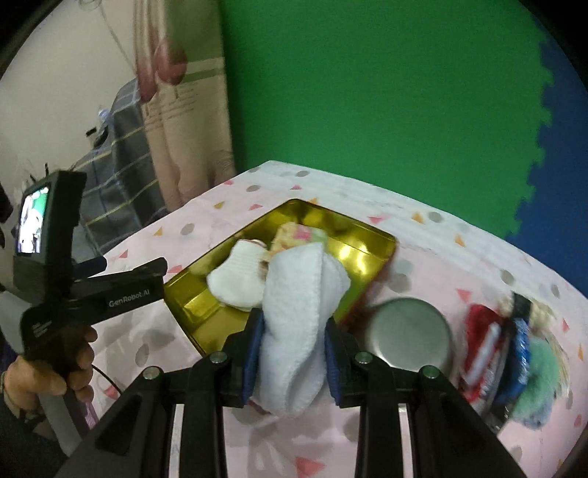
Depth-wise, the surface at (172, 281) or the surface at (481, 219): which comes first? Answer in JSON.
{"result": "surface at (172, 281)"}
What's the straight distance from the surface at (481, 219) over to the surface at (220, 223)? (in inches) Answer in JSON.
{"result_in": 19.5}
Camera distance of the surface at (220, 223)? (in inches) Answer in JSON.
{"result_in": 15.6}
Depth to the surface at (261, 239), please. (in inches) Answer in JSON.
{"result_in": 12.8}
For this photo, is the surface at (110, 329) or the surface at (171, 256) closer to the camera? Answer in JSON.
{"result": "surface at (110, 329)"}
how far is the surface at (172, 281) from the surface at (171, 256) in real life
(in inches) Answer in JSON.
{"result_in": 4.8}
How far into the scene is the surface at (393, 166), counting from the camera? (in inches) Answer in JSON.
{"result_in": 15.4}
